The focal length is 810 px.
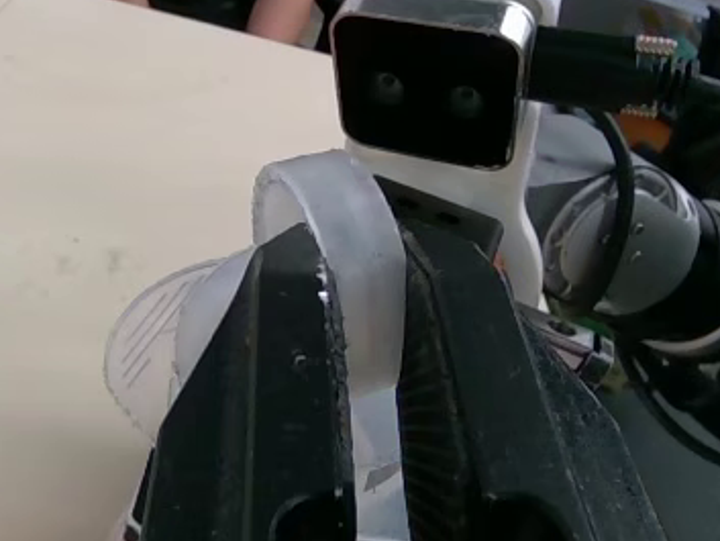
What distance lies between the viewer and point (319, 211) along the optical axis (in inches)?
3.72

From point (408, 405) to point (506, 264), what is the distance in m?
0.131

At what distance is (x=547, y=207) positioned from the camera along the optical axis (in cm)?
28.4

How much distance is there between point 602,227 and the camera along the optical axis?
0.286 meters

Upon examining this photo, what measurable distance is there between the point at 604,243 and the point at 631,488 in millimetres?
234

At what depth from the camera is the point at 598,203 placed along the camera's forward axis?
283 mm

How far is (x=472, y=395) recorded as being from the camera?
0.067 metres

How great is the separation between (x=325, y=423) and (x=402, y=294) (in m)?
0.030

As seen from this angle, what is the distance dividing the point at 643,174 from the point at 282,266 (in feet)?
0.777

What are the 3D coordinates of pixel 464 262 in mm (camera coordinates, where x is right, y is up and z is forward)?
(11, 1, 85)

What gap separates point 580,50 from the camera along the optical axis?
166mm

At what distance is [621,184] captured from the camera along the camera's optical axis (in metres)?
0.279

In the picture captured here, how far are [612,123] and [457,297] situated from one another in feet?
0.725

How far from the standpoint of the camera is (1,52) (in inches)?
20.64

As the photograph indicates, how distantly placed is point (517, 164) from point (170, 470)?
14.4 centimetres

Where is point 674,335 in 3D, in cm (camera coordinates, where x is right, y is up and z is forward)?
(12.1, -2.4, 32.8)

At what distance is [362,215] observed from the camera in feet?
0.309

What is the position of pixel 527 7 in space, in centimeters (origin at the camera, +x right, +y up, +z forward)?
(3.5, 5.5, 16.7)
